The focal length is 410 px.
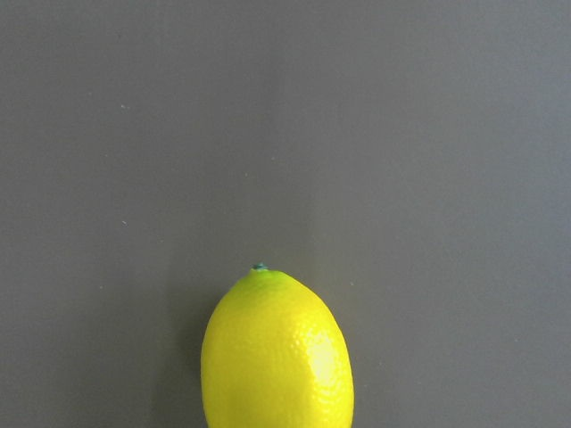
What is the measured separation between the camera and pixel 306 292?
7.33 inches

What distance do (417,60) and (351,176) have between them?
0.232 ft

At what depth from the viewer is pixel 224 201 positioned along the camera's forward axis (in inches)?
8.47

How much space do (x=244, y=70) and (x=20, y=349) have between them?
7.23 inches

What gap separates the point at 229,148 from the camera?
215 millimetres

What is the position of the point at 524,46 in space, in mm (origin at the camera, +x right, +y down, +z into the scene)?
(128, -91, 222)

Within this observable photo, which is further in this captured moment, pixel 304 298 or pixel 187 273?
pixel 187 273

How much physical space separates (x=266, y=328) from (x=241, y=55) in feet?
0.45

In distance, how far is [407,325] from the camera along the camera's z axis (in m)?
0.22

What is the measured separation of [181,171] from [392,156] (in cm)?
11.0

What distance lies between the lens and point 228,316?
0.17 metres

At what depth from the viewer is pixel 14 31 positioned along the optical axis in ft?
0.69

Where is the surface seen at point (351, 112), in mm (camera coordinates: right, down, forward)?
(34, -54, 218)

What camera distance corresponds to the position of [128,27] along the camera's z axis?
0.21m

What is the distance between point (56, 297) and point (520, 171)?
0.25 metres

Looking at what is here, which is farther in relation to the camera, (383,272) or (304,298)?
(383,272)

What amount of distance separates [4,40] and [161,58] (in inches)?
3.11

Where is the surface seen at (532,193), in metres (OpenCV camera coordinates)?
(0.133, -0.012, 0.223)

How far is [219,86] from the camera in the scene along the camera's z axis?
0.21 metres

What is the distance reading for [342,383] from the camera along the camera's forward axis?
0.17 m
